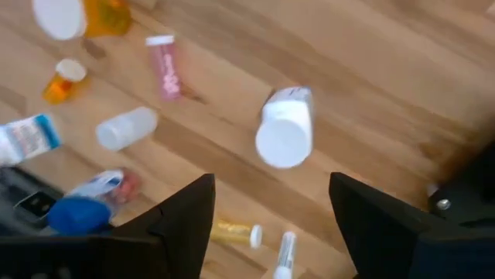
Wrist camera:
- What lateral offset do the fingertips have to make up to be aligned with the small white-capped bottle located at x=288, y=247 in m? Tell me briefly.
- It comes to 0.031 m right.
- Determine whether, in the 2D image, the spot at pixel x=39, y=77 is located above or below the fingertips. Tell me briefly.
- The spot at pixel x=39, y=77 appears above the fingertips in the 2D image.
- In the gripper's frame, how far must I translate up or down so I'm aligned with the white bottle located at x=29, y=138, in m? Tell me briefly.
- The gripper should go 0.051 m down.
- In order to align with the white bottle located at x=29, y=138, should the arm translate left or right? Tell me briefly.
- Left, I think.
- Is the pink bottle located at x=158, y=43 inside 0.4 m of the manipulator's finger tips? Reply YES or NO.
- YES
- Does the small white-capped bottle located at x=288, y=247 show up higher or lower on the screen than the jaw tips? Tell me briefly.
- The small white-capped bottle located at x=288, y=247 is lower in the picture.
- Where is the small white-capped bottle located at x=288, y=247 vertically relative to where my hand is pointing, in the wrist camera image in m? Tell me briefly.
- Estimate: 0.172 m down.
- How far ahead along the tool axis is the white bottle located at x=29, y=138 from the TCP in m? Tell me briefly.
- 0.195 m.
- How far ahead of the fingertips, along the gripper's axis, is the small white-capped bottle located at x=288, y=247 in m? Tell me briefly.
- 0.142 m forward.
